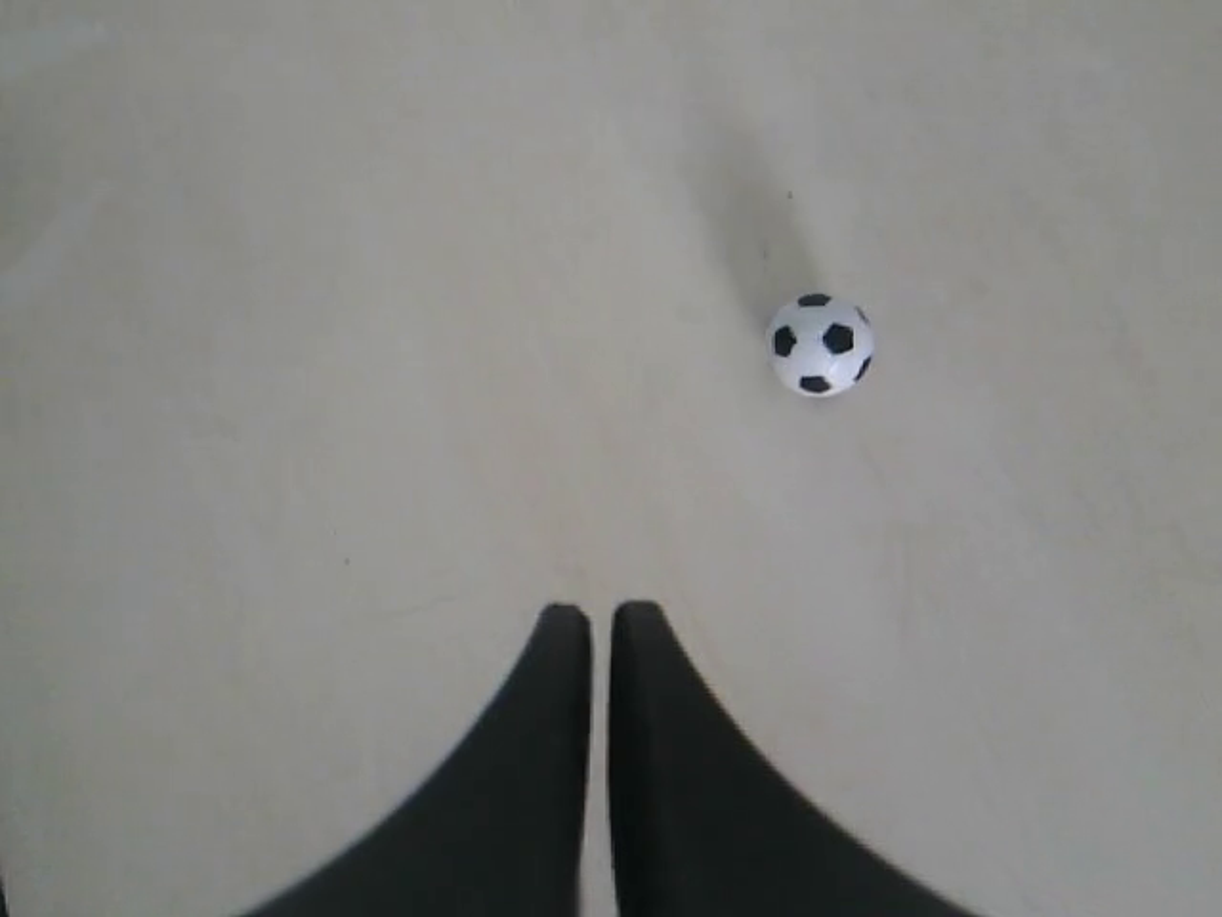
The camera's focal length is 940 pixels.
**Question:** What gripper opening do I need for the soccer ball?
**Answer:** The soccer ball is roughly 3.4 centimetres across.

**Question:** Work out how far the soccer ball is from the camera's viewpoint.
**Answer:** The camera's distance to the soccer ball comes out to 30.7 centimetres.

